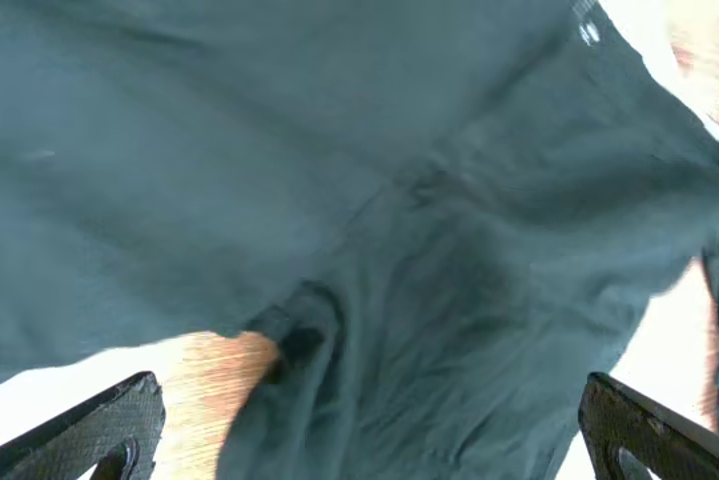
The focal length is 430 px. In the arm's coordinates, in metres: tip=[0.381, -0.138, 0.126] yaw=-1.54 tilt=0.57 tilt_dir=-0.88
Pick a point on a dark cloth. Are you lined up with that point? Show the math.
Dark cloth: pixel (413, 200)
Where the gripper would land: (249, 276)
Gap right in the image ≈ 0.096 m
Gap up in the image ≈ 0.038 m
Image right, in the arm's axes = (cos(yaw), sin(yaw)) = (cos(-1.54), sin(-1.54)) = (0.031, -1.000)
Image up, in the arm's axes = (-sin(yaw), cos(yaw)) = (1.000, 0.031)
Move = gap right · image right + gap up · image up = 0.096 · (0.031, -1.000) + 0.038 · (1.000, 0.031) = (0.041, -0.095) m
New position = tip + move = (0.381, -0.138) + (0.041, -0.095) = (0.422, -0.233) m
Length of the move = √(0.041² + (-0.095)²) = 0.103 m
Lined up (within 0.02 m)? 0.103 ≥ 0.02, so no
